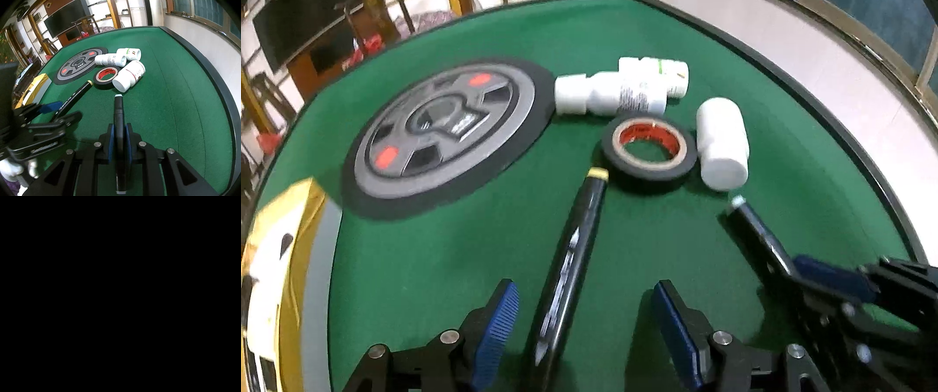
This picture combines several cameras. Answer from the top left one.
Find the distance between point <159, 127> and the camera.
119 mm.

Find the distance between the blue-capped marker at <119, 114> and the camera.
132 mm.

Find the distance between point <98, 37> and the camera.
468 mm.

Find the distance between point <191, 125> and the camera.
107 mm.

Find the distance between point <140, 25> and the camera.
1551 mm.

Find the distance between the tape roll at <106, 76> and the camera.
203 mm.

